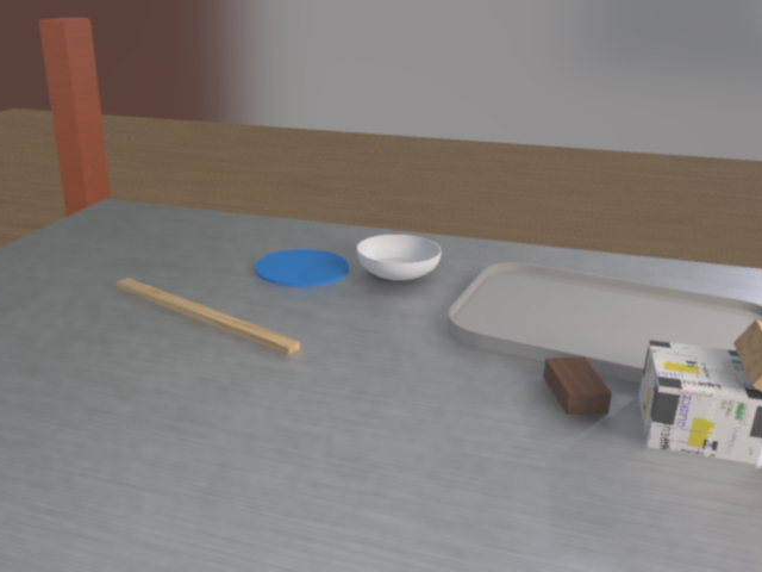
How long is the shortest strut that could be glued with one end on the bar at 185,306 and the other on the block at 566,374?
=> 7.7 inches.
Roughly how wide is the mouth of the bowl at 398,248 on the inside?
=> 3.3 inches.
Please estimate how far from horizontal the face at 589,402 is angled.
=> 90 degrees.
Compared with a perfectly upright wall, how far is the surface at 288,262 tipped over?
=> 90 degrees.
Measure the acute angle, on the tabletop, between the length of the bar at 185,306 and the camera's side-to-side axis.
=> 34 degrees.
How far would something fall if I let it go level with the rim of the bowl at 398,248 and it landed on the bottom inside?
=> 0.8 inches.
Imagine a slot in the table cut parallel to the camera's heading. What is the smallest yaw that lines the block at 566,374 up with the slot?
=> 7 degrees.
